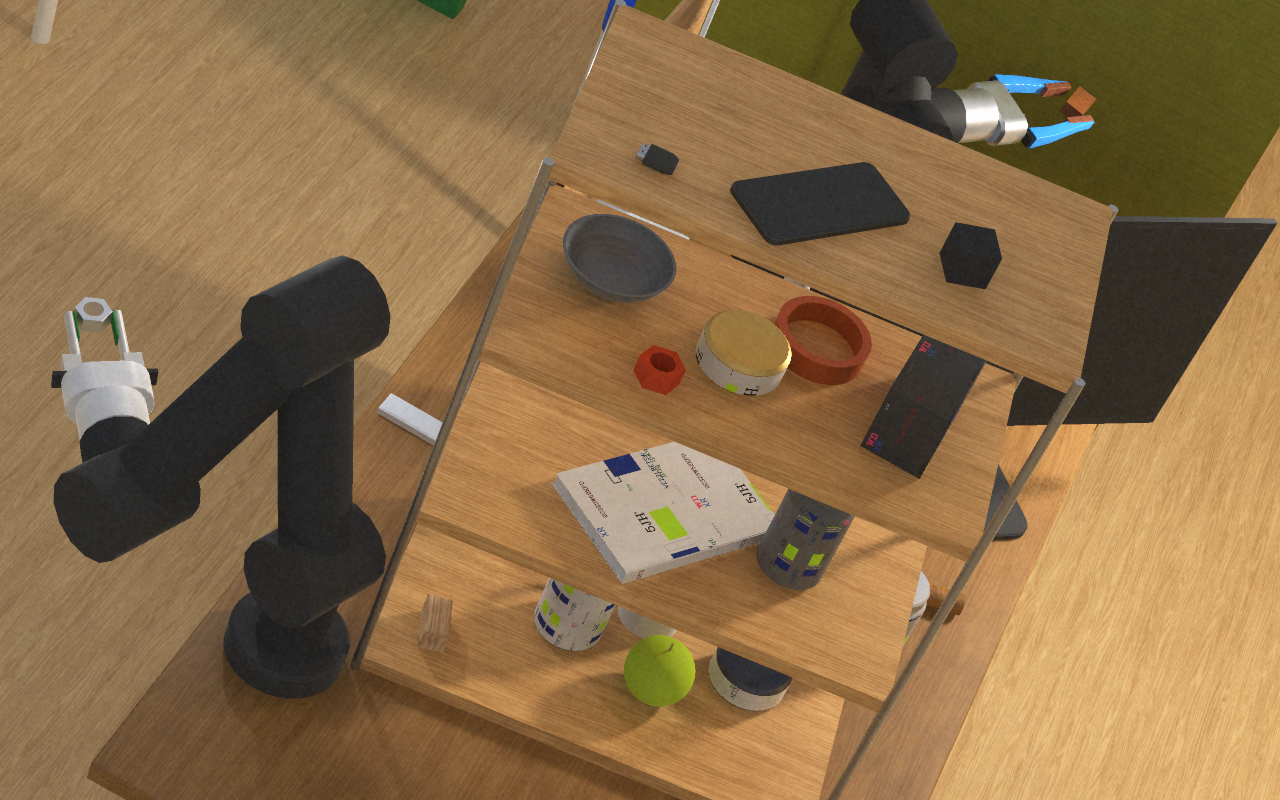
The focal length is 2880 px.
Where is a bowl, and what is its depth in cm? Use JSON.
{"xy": [618, 258], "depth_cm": 273.1}
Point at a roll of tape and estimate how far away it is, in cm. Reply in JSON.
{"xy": [835, 321], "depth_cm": 275.6}
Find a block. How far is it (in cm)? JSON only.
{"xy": [970, 255], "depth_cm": 247.6}
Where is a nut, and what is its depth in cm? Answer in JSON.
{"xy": [93, 321], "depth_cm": 286.4}
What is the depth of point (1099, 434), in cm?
449.7
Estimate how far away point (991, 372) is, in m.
2.791
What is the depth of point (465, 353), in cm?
327.4
